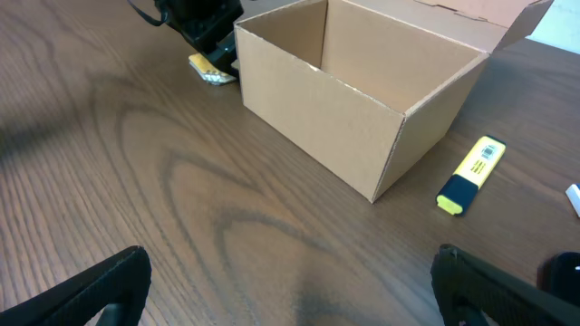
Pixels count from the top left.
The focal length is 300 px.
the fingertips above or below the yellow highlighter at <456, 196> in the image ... below
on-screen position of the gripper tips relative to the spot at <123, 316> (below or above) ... above
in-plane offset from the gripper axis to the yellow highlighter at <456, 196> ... 15 cm to the right, 6 cm down
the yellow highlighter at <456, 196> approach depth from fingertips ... 15 cm
